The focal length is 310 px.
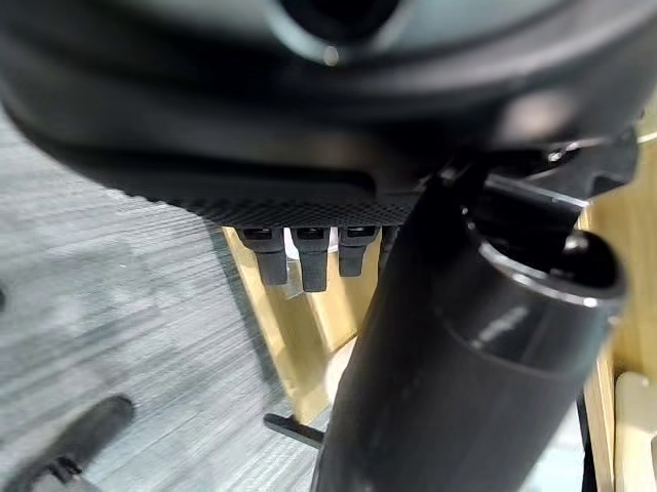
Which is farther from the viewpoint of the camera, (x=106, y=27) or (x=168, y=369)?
(x=168, y=369)

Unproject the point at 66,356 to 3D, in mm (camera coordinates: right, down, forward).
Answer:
(-425, 149, 475)

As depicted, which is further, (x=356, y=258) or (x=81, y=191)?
(x=81, y=191)

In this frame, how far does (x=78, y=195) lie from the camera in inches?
18.89

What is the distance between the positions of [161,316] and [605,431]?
2.159 feet

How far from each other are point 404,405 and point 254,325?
0.687 meters

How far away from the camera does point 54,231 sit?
0.462 metres

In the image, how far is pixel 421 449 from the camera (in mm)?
62

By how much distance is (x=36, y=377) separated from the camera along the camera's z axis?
451 mm

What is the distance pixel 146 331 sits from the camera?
1.808 feet

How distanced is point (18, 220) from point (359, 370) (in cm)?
59.0

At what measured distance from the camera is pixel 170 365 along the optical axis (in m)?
0.580

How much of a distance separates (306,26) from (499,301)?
0.163 feet

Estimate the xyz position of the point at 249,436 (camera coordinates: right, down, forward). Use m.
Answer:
(-0.211, 0.401, 0.705)

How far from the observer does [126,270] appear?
0.527 m

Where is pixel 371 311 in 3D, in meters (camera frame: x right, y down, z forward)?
(0.007, 0.013, 0.077)

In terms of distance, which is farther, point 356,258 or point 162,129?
point 356,258

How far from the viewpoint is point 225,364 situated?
2.156 feet

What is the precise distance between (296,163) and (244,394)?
0.737 metres

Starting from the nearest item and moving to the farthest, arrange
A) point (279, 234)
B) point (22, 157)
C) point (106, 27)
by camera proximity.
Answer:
1. point (106, 27)
2. point (279, 234)
3. point (22, 157)

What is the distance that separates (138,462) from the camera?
54.4 centimetres

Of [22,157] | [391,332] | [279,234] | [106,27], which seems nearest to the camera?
[106,27]

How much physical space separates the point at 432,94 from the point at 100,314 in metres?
0.622
